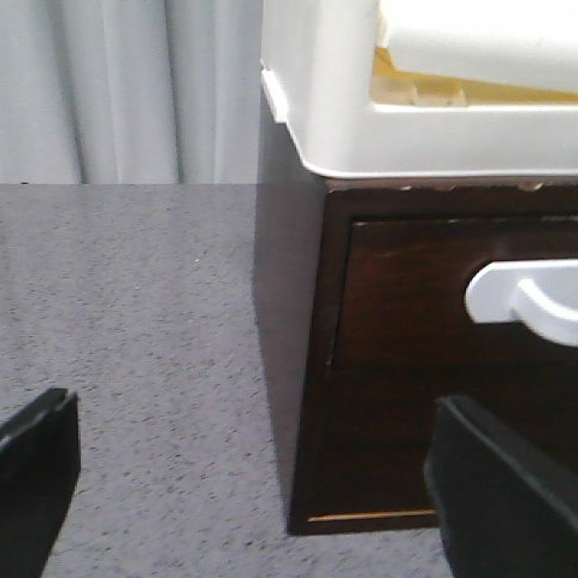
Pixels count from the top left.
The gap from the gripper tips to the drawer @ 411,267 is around 16.0 centimeters.
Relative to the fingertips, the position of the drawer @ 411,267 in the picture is higher.
